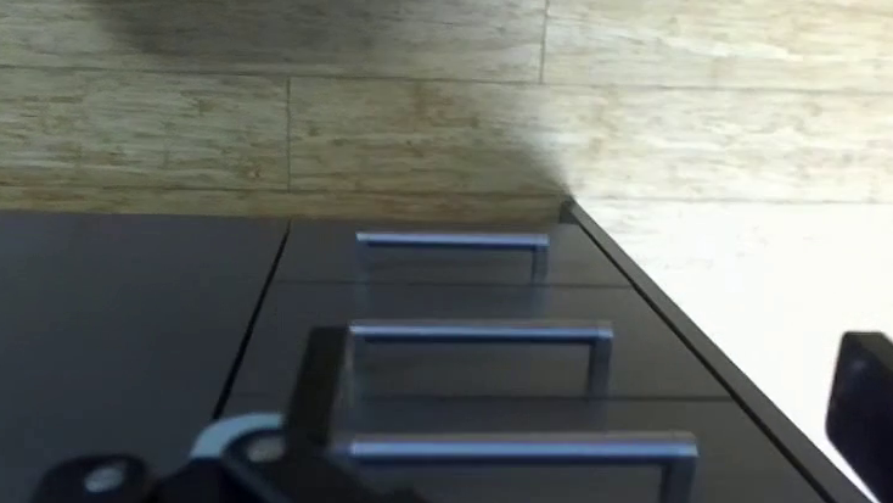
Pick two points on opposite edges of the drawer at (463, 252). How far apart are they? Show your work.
Real size ≈ 31.7 cm
Edge pixels: (285, 250), (605, 255)
Size in pixels = sqrt((605 - 285)^2 + (255 - 250)^2) = 320 px
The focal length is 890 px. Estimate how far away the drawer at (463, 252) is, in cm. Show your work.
Depth = focal length * real size / size in pixels = 890 * 31.7 / 320 = 88.2 cm
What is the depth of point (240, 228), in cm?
95.2
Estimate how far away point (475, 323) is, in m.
0.596
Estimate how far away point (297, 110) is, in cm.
107.0
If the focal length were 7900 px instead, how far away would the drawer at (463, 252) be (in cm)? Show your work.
Depth = focal length * real size / size in pixels = 7900 * 31.7 / 320 = 782.6 cm
